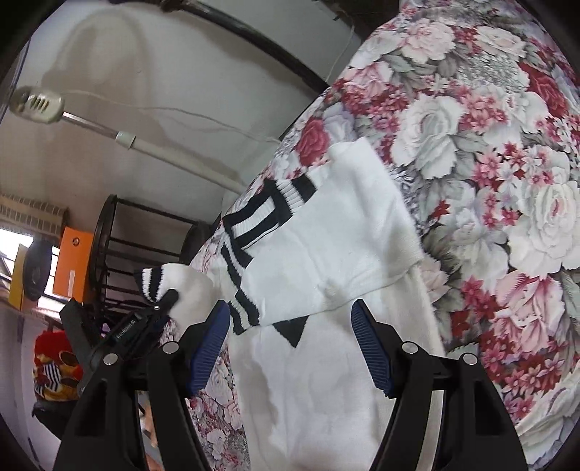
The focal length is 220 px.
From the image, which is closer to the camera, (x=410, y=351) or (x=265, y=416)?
(x=410, y=351)

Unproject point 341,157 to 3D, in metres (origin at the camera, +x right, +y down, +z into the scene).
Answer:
(0.054, -0.096, 0.223)

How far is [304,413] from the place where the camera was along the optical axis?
214mm

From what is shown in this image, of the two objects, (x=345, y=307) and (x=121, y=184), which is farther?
(x=121, y=184)

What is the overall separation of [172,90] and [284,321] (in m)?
0.714

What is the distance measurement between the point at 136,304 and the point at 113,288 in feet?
0.634

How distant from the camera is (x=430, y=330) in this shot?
14.5 cm

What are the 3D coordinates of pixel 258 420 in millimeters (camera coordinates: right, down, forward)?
(-54, 289, 280)

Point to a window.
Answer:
[14, 249]

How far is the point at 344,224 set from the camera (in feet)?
0.744

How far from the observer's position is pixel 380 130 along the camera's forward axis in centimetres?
20.4

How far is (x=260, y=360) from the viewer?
300mm

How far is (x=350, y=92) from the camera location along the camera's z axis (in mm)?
224

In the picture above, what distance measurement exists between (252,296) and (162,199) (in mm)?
704

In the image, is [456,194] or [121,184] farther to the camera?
[121,184]

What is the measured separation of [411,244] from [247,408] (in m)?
0.364

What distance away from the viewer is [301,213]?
10.71 inches

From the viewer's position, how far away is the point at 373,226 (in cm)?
20.1
